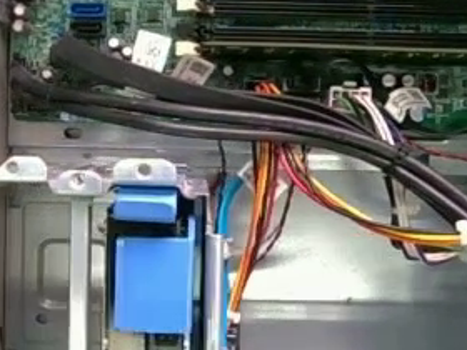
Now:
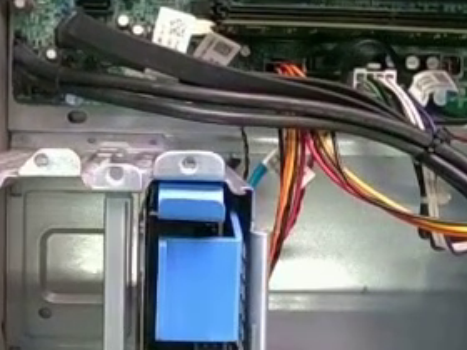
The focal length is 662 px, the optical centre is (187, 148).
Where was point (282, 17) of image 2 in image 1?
[263, 38]
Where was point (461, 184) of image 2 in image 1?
[425, 194]
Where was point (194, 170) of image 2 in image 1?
[149, 176]
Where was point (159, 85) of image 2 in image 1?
[137, 102]
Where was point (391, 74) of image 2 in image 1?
[366, 91]
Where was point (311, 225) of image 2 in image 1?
[297, 238]
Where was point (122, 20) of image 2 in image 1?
[113, 42]
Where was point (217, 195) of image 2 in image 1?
[170, 199]
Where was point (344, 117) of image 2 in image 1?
[312, 131]
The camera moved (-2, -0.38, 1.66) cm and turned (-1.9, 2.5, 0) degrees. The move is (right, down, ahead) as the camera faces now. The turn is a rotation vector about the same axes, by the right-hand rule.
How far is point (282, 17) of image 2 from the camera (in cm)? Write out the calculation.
Match in image 1: (263, 38)
Lens distortion: small
With the camera's turn undone = (263, 38) rotated by (1.9, -2.5, 0) degrees = (234, 16)
Shift in x = 234 - 282 = -48 px
Pixels from centre = 234 - 187 = 47 px
Depth = (focal length · move right - pixels from centre · move ahead) / shift = (662 · (-2) - 47 · 1.66) / (-48) = (-1324 - 78.02) / (-48) = -1402.02 / (-48) = 29.2 cm
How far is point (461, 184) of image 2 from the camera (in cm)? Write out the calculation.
Match in image 1: (425, 194)
Lens distortion: small
With the camera's turn undone = (425, 194) rotated by (1.9, -2.5, 0) degrees = (392, 171)
Shift in x = 392 - 461 = -69 px
Pixels from centre = 392 - 187 = 205 px
Depth = (focal length · move right - pixels from centre · move ahead) / shift = (662 · (-2) - 205 · 1.66) / (-69) = (-1324 - 340.3) / (-69) = -1664.3 / (-69) = 24.1 cm
